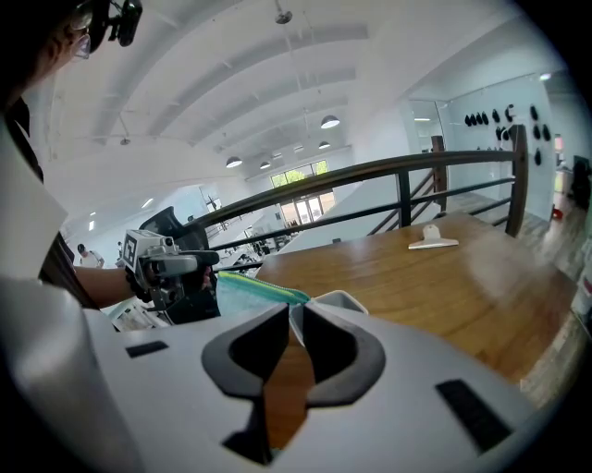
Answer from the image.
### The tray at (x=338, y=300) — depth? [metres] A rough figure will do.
0.27 m

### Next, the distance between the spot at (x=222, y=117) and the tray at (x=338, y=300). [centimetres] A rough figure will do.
514 cm

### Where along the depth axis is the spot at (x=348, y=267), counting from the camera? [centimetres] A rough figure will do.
42 cm

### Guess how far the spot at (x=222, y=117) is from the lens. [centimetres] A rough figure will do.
317 cm

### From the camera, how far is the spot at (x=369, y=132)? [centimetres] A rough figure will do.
361 cm

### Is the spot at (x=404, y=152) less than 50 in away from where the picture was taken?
no

